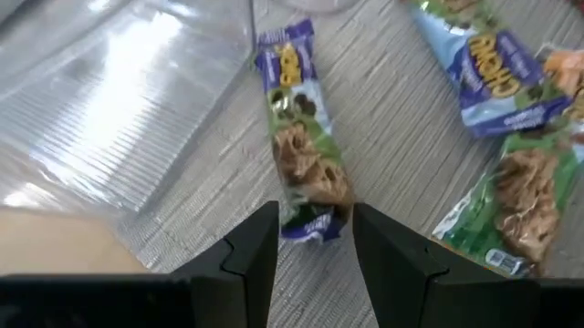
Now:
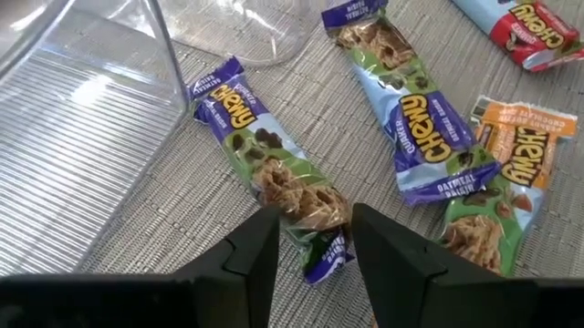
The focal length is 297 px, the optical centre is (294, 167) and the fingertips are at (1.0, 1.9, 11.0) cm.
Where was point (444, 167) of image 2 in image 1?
[513, 101]
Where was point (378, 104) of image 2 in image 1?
[441, 47]
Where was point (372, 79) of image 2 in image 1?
[437, 23]
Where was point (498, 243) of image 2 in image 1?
[553, 172]
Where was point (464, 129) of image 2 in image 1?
[534, 66]
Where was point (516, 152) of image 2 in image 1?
[578, 94]
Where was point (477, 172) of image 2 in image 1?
[547, 105]
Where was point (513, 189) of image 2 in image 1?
[572, 127]
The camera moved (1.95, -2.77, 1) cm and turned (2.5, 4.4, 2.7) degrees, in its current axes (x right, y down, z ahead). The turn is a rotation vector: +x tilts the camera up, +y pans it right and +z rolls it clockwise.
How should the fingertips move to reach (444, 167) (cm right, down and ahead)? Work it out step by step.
Match in image 1: (513, 101)
Lens distortion: small
With the camera's turn undone = (513, 101) rotated by (-2.5, -4.4, -2.7) degrees = (475, 108)
Shift in y = 108 - 167 = -59 px
Pixels from centre = 108 - 167 = -59 px
Depth = (focal length × move down - pixels from centre × move ahead) / shift = (297 × (-2.77) - (-59) × 1) / (-59) = (-822.69 - (-59)) / (-59) = -763.69 / (-59) = 12.9 cm
Right of the camera = (x - centre x) × depth / focal length = (444 - 294) × 12.9 / 297 = 6.5 cm
Down from the camera = (y - centre y) × depth / focal length = (167 - 167) × 12.9 / 297 = 0.0 cm
From the fingertips = (right, down, depth) - fingertips = (6.5, 0.0, 12.9) - (1.0, 1.9, 11.0) = (5.5, -1.9, 1.9) cm
Between the fingers? no
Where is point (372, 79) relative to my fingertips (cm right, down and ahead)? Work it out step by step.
Match in image 1: (437, 23)
Lens distortion: small
With the camera's turn undone = (437, 23) rotated by (-2.5, -4.4, -2.7) degrees = (401, 37)
Shift in y = 37 - 79 = -42 px
Pixels from centre = 37 - 167 = -130 px
Depth = (focal length × move down - pixels from centre × move ahead) / shift = (297 × (-2.77) - (-130) × 1) / (-42) = (-822.69 - (-130)) / (-42) = -692.69 / (-42) = 16.5 cm
Right of the camera = (x - centre x) × depth / focal length = (372 - 294) × 16.5 / 297 = 4.3 cm
Down from the camera = (y - centre y) × depth / focal length = (79 - 167) × 16.5 / 297 = -4.9 cm
From the fingertips = (right, down, depth) - fingertips = (4.3, -4.9, 16.5) - (1.0, 1.9, 11.0) = (3.3, -6.8, 5.5) cm
Between the fingers? no
